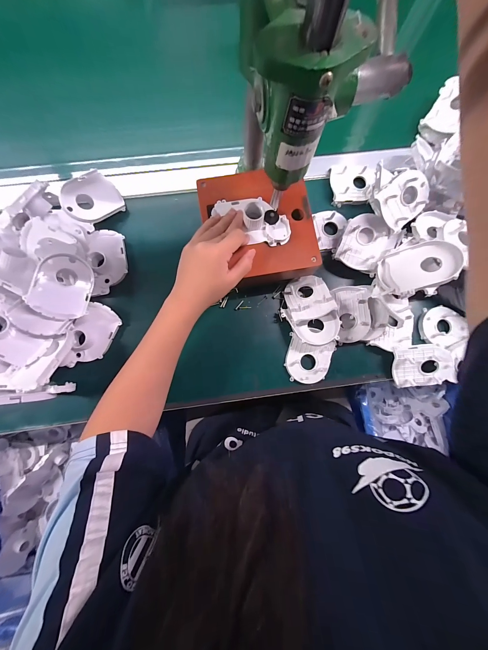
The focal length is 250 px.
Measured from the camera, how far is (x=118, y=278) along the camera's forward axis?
1.264ft

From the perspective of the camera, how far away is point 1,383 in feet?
1.040

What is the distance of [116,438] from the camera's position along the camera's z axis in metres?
0.274

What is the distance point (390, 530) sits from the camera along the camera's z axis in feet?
0.582

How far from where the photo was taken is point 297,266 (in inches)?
13.55

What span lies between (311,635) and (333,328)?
29.4 centimetres

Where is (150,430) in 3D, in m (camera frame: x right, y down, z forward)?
(-0.117, 0.131, 0.310)

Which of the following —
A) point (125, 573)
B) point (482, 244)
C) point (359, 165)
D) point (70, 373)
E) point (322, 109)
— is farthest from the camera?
point (359, 165)

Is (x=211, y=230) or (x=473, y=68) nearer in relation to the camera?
(x=473, y=68)

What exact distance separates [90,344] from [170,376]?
141mm

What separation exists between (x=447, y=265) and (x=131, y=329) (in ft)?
1.450

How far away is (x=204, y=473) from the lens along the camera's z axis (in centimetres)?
23.6

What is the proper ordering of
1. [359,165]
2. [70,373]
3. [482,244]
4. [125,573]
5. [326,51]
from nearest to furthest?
[326,51] → [125,573] → [482,244] → [70,373] → [359,165]

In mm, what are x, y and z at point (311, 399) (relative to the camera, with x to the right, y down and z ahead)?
(141, 155, 518)

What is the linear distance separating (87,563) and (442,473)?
28.5 cm

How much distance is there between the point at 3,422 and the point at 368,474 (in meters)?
0.471

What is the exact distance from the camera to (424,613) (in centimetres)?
14.3

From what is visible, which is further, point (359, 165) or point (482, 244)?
point (359, 165)

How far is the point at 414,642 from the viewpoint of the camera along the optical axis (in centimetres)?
13.7

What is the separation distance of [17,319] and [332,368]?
1.430 ft

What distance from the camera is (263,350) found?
38.8 centimetres

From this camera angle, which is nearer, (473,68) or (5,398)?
(473,68)

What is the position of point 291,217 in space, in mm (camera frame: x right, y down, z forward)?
(65, -148, 340)
